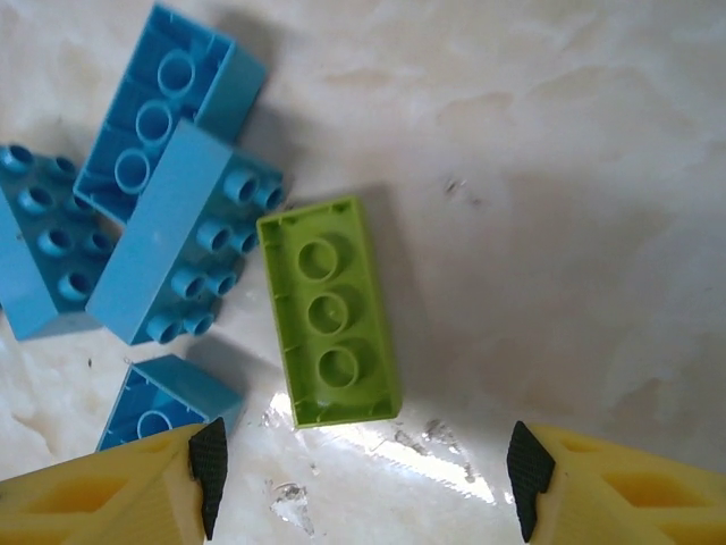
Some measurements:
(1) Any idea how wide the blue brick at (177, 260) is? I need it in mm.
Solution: About 36 millimeters across.
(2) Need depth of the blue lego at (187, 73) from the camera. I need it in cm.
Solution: The blue lego at (187, 73) sits about 13.4 centimeters away.
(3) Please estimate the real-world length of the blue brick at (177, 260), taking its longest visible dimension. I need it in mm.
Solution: I make the blue brick at (177, 260) about 63 millimeters.
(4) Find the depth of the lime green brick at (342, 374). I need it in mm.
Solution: About 134 millimeters.
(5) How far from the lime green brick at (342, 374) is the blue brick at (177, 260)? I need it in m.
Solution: Close to 0.057 meters.
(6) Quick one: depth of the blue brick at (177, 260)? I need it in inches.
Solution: It's 4.9 inches away.
